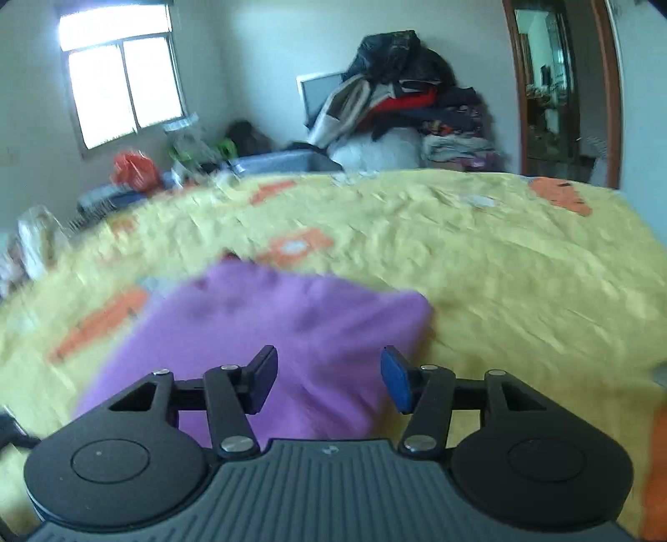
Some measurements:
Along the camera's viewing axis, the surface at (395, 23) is 167 centimeters out.
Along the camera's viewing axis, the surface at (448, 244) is 33 centimeters out.
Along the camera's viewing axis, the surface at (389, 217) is 42 centimeters out.
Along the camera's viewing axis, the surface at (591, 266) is 24 centimeters out.
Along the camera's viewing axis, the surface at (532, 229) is 32 centimeters out.
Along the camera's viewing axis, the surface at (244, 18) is 214 centimeters out.
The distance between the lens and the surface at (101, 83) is 161 centimeters.
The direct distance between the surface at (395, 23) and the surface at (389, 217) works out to 221 centimeters.
